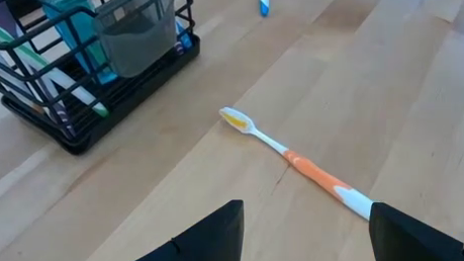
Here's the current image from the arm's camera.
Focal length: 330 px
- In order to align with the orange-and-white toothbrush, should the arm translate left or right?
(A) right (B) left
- A
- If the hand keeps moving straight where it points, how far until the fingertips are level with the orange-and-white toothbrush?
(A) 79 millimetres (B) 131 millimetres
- B
